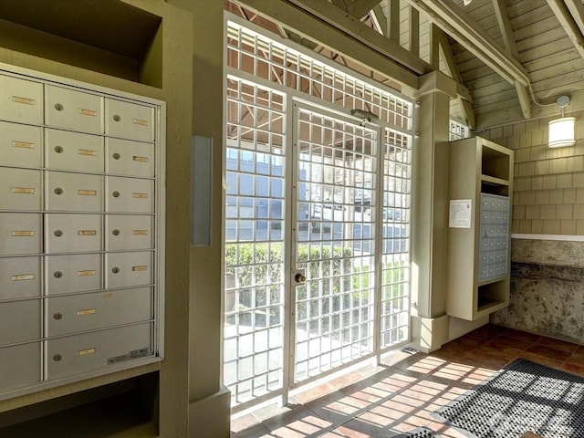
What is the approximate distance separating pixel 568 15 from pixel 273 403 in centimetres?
377

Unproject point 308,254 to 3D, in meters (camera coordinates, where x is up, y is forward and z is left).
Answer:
(-0.27, 2.36, -0.13)

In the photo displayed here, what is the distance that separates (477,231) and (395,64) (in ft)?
5.89

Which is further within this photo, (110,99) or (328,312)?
(328,312)

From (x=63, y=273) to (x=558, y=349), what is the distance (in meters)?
4.26

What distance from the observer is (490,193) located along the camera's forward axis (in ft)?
11.4

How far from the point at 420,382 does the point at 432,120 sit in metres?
2.40

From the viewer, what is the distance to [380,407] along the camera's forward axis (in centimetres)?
215

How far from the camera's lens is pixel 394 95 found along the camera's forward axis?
9.64 ft

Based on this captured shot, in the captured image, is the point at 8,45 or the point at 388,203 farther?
the point at 388,203

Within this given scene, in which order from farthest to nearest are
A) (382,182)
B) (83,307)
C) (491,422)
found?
(382,182), (491,422), (83,307)

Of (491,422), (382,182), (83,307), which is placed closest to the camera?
(83,307)

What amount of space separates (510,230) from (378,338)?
2203 millimetres

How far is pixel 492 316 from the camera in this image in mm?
3922

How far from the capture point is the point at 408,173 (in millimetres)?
3117

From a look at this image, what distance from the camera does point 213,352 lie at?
1719mm

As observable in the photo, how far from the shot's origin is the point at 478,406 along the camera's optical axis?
84.4 inches

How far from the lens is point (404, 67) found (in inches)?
115

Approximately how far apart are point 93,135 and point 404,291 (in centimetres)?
296

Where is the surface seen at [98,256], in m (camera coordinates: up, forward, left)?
(-0.13, 1.08, 0.69)

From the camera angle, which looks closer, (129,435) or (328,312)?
(129,435)

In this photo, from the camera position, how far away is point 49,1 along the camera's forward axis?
3.69 feet

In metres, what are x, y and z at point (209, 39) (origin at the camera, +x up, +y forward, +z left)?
(0.98, 1.67, 0.45)
